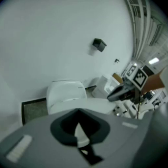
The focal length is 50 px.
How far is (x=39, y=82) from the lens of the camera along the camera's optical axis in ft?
1.548

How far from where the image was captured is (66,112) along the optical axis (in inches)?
3.36

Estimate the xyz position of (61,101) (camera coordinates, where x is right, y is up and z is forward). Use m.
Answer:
(-0.209, -0.165, 0.414)

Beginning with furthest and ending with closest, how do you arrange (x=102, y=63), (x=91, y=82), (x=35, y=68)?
(x=91, y=82) > (x=102, y=63) > (x=35, y=68)

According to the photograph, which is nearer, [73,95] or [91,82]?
[73,95]

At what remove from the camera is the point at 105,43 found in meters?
0.644

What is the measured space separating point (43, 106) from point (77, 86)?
73.9cm

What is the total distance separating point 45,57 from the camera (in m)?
0.352

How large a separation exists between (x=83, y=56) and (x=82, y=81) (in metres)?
0.513

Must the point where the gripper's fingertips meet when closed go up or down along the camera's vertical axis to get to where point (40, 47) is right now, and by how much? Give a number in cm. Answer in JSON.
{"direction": "up", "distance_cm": 37.2}

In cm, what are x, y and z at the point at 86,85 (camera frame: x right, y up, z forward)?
(7.2, -4.6, 127.3)

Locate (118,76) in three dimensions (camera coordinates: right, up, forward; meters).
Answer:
(1.444, 0.287, 1.875)

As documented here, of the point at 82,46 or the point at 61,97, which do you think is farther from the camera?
the point at 82,46

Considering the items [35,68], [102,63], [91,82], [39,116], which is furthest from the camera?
[91,82]

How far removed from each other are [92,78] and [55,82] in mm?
935

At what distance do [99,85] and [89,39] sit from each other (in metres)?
0.885

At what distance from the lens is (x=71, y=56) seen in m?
0.520

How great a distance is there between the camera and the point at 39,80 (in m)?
0.452

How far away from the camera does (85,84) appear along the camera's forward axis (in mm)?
1183

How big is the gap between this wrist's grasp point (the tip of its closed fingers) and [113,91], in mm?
212

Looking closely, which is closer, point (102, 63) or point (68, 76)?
point (68, 76)

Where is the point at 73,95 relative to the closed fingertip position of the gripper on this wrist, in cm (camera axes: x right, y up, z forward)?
(-10.2, -7.2, 38.6)

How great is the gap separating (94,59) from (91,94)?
2.992 ft

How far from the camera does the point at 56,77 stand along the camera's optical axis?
0.588m

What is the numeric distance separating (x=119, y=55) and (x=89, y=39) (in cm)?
127.6

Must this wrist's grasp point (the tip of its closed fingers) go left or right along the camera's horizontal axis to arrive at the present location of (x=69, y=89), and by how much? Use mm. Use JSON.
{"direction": "left", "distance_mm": 129}

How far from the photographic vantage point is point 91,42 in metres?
0.523
